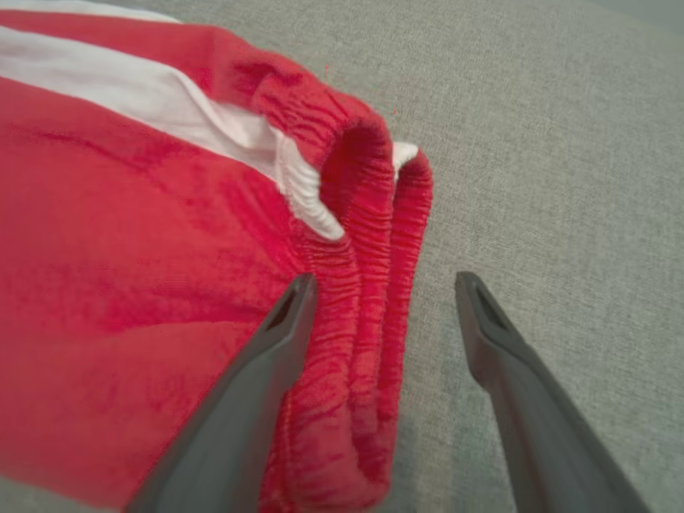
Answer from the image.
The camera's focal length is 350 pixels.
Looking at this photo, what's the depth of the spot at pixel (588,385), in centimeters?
I'd estimate 11.1 cm.
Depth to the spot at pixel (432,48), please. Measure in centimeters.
About 17.1 cm.
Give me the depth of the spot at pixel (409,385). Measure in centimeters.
Roughly 11.1 cm from the viewpoint.
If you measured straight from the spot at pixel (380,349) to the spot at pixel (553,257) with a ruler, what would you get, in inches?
Straight line: 3.0 in.
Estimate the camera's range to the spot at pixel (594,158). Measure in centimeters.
Roughly 14.8 cm from the viewpoint.
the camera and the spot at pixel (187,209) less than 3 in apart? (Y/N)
N
